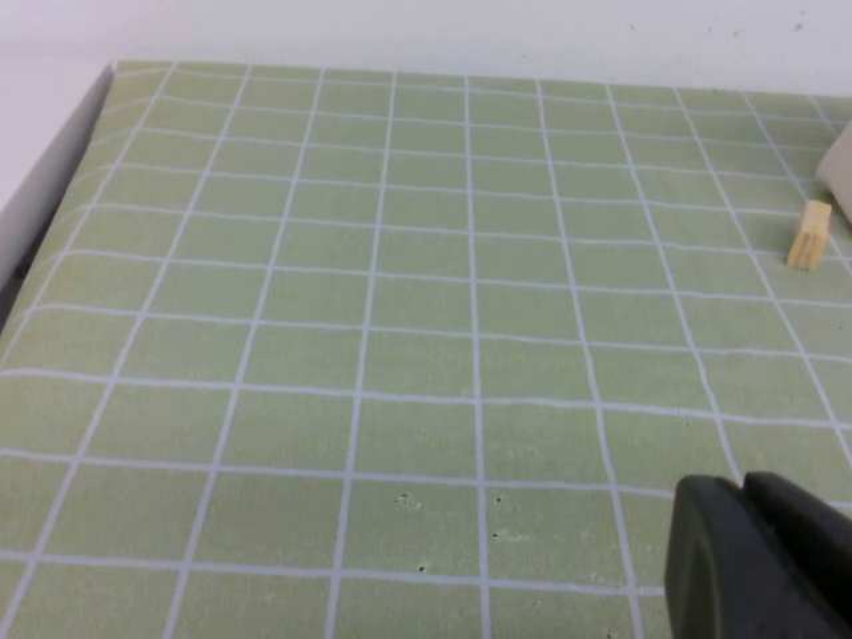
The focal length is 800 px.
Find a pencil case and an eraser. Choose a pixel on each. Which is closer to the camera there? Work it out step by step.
Pencil case: at (839, 157), depth ≈ 47.1 cm
Eraser: at (807, 234), depth ≈ 41.5 cm
Compare the depths: 41.5 < 47.1
Closer: eraser
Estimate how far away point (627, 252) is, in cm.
42.3
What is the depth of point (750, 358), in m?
0.364
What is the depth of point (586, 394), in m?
0.339
